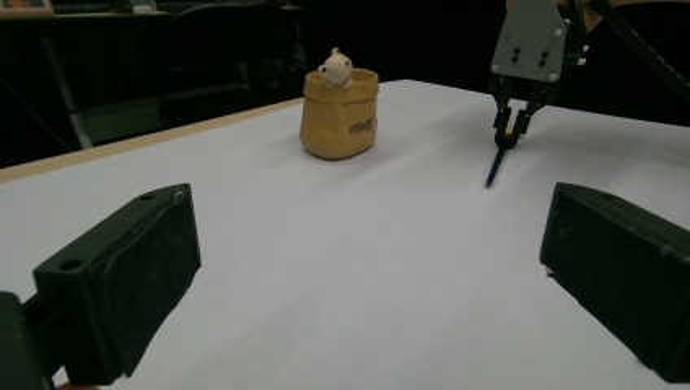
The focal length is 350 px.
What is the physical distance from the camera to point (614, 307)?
73 mm

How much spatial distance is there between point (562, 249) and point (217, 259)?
0.662 ft

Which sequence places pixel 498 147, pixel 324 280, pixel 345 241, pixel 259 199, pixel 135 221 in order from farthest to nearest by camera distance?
pixel 498 147, pixel 259 199, pixel 345 241, pixel 324 280, pixel 135 221

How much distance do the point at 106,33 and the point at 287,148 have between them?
87.8 cm

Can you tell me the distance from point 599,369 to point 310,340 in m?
0.139

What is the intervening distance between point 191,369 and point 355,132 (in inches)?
10.06

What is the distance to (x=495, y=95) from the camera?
1.226ft

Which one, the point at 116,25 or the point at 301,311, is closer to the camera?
the point at 301,311

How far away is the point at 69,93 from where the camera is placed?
131.3cm

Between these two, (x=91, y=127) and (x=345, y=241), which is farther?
(x=91, y=127)

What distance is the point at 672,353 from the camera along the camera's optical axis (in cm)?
6.3

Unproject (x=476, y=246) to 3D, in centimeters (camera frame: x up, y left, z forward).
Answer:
(-3.5, -9.1, 24.5)

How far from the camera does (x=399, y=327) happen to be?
185 mm

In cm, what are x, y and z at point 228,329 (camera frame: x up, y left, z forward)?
(-7.0, 6.1, 18.4)

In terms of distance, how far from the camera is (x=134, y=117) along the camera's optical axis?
1.517m

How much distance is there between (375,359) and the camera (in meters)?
0.169

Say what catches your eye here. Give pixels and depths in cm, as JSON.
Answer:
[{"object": "pencil", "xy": [495, 166], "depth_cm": 35.2}, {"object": "cup", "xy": [340, 114], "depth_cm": 34.2}, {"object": "small pale figurine", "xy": [336, 67], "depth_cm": 31.5}]

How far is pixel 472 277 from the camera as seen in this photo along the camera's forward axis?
219 millimetres
